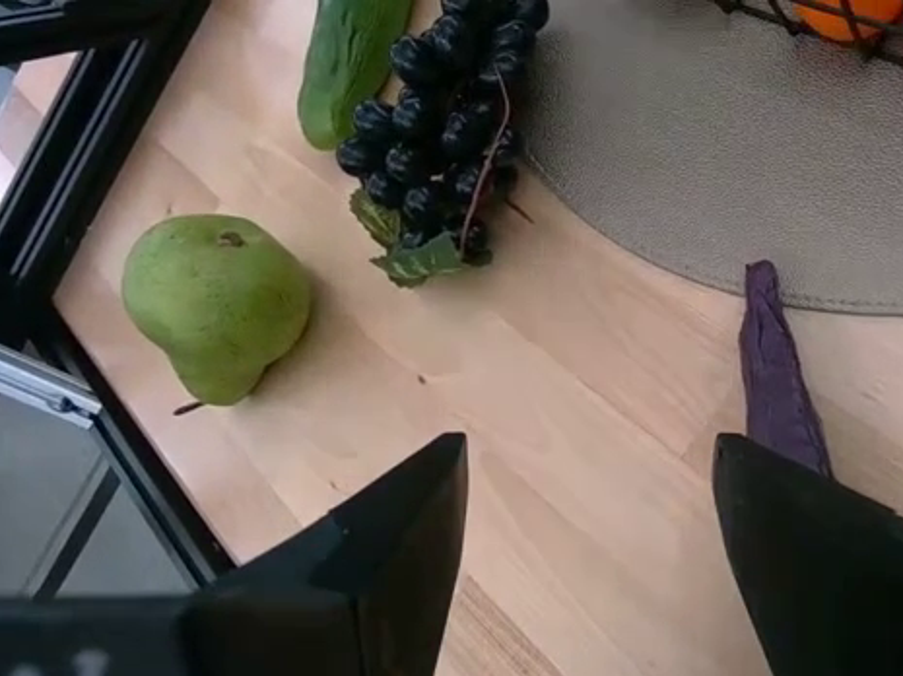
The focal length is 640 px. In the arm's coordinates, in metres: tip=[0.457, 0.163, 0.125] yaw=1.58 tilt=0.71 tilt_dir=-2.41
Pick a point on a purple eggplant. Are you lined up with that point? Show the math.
Purple eggplant: pixel (773, 379)
Going straight down, the gripper lands at: (756, 450)
Offset right in the picture ≈ 0.010 m
Offset up in the picture ≈ 0.023 m
Picture right, in the arm's axes = (cos(yaw), sin(yaw)) = (cos(1.58), sin(1.58)) = (-0.009, 1.000)
Picture up, in the arm's axes = (-sin(yaw), cos(yaw)) = (-1.000, -0.009)
Move = offset right × picture right + offset up × picture up = 0.010 × (-0.009, 1.000) + 0.023 × (-1.000, -0.009) = (-0.023, 0.010) m
New position = tip + move = (0.457, 0.163) + (-0.023, 0.010) = (0.434, 0.173) m
Distance to move = √((-0.023)² + 0.010²) = 0.025 m
Lined up (within 0.02 m)? 0.025 ≥ 0.02, so no
